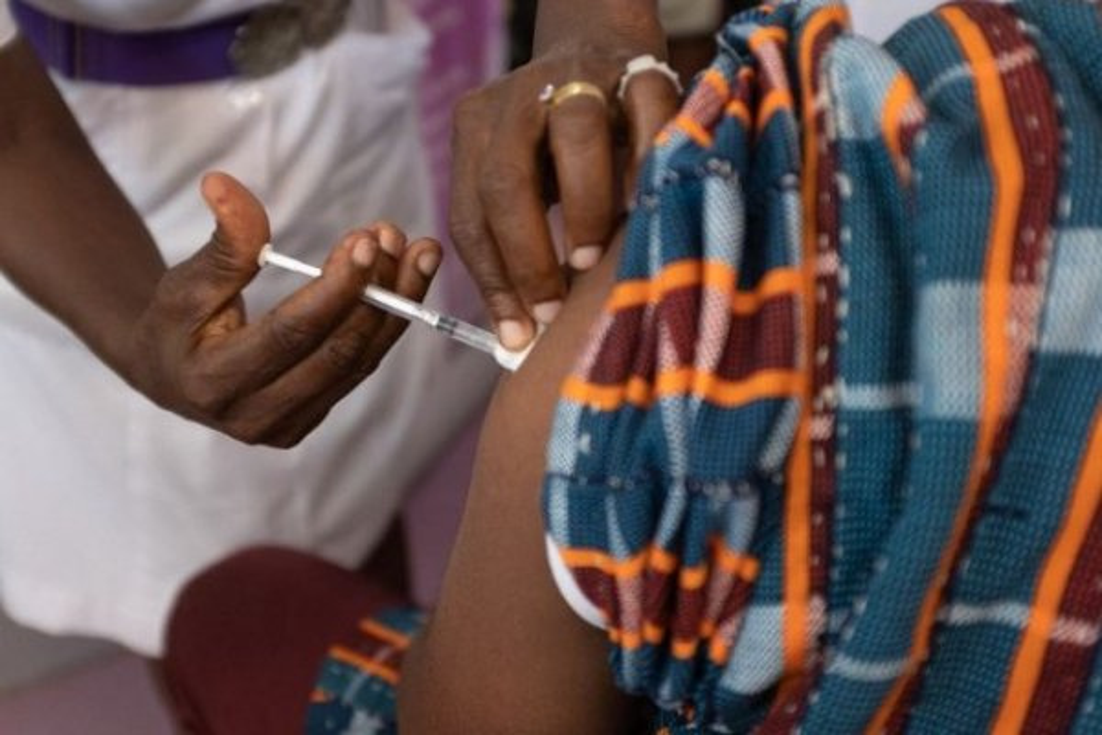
The scene depth at pixel (252, 620) is 39 inches.
Between the gold ring at (572, 90) and the syringe at (412, 311), the distance is 4 inches.
The segment joining pixel (750, 65) and pixel (963, 155) has a length of 4 inches.
Measured point to point, pixel (252, 620) and pixel (1060, 432) are 19 inches apart.
Of pixel (1060, 432) and the gold ring at (572, 90), the shallower in depth is pixel (1060, 432).
